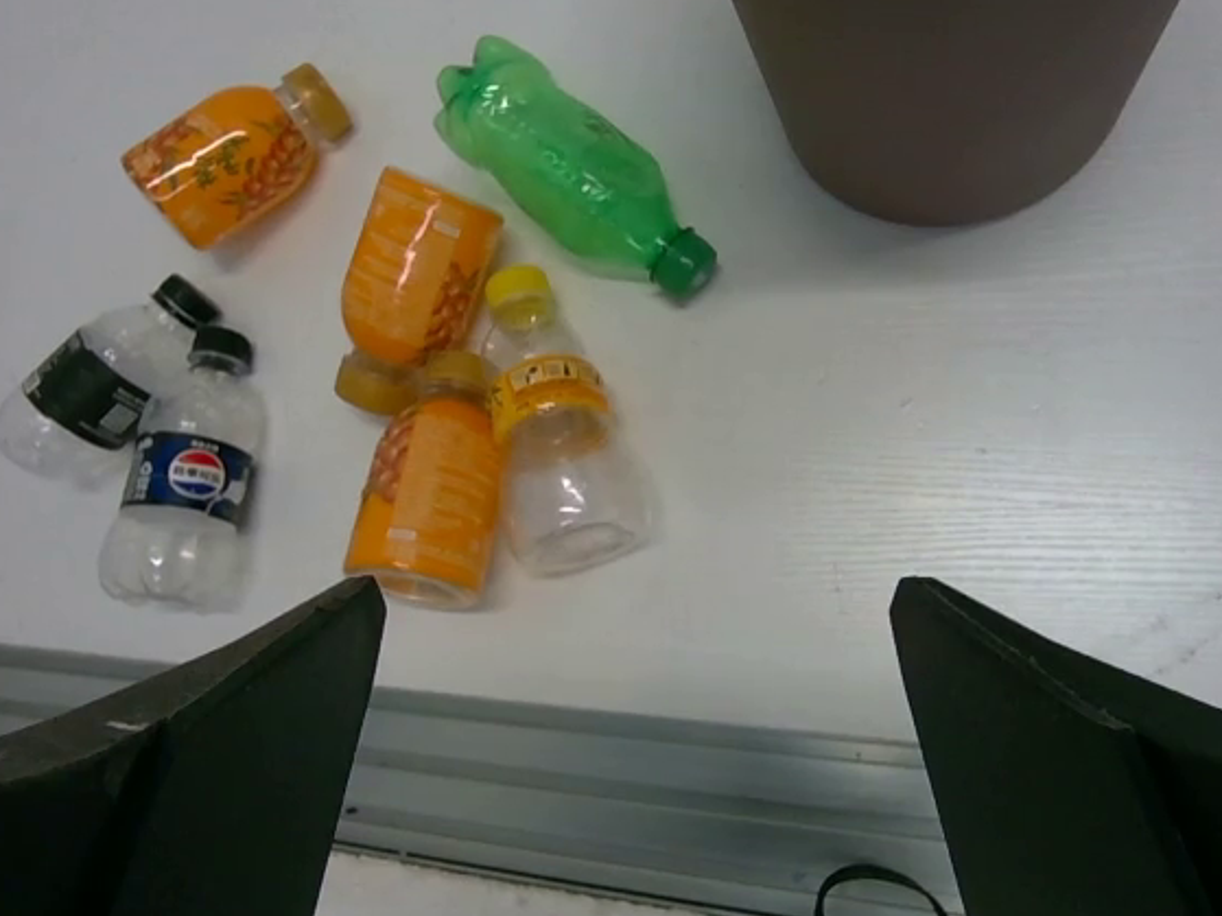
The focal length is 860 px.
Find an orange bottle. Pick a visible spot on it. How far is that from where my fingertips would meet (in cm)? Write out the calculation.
Where the fingertips would meet: pixel (633, 596), depth ≈ 14.9 cm
Orange bottle: pixel (232, 158), depth ≈ 46.2 cm
Forward = object depth - fingertip depth = 46.2 - 14.9 = 31.3 cm
Right of the fingertips ≈ -22.1 cm
Down from the fingertips ≈ -18.7 cm
Straight-line distance = √(forward² + right² + down²) = √(31.3² + (-22.1)² + (-18.7)²) = 42.6 cm
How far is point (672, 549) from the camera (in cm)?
40.3
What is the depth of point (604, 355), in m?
0.431
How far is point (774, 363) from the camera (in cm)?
40.3
